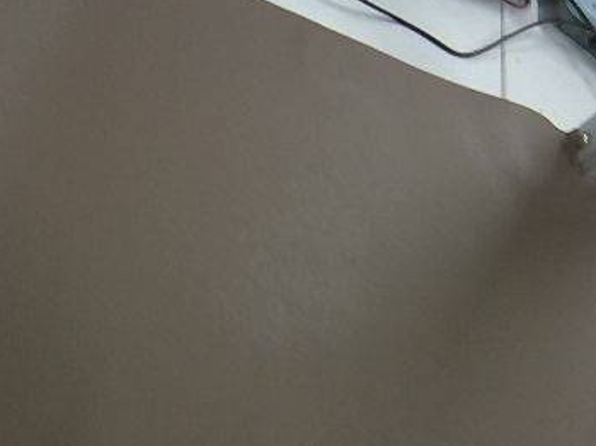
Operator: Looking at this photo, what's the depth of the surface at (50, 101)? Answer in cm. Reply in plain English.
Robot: Estimated at 32.3 cm.
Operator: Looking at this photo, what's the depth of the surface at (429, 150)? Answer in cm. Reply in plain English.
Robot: Estimated at 41.0 cm.
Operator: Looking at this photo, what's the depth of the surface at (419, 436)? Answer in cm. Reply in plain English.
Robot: Estimated at 32.0 cm.
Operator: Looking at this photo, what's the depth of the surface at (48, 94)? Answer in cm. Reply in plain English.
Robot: Estimated at 32.4 cm.
